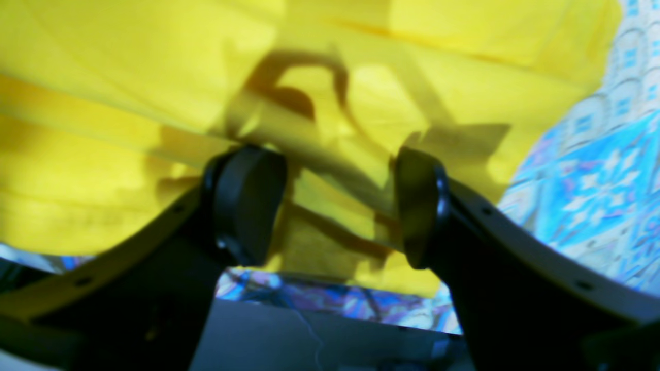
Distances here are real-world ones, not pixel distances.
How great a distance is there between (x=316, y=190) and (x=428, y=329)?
18.0cm

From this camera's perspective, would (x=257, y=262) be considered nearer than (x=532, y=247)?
No

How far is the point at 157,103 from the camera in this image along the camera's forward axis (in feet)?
0.306

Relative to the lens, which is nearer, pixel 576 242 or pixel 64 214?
pixel 64 214

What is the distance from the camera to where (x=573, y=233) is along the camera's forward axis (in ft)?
0.674

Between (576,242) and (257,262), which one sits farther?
(576,242)

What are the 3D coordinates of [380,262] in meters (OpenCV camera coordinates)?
(0.029, 0.044, 0.165)

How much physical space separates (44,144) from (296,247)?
11.1 centimetres

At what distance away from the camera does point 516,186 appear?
0.170 metres

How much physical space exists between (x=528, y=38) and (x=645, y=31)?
7.7 cm

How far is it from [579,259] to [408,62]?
0.235 m

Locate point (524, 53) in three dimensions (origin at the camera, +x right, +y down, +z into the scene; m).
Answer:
(0.085, -0.058, 0.123)

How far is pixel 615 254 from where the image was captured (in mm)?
234

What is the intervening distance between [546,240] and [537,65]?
13.8cm

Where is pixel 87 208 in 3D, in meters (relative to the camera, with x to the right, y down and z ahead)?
(-0.095, 0.009, 0.110)

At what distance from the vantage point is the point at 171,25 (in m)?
0.092

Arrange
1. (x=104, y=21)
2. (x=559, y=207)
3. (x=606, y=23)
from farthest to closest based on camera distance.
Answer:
(x=559, y=207) > (x=606, y=23) > (x=104, y=21)

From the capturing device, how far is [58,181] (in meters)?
0.110

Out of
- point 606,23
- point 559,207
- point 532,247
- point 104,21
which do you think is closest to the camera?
point 532,247

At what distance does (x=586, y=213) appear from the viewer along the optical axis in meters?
0.198

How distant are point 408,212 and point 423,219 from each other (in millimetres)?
12

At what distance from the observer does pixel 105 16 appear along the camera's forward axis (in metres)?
0.087

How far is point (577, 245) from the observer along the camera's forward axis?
8.44 inches
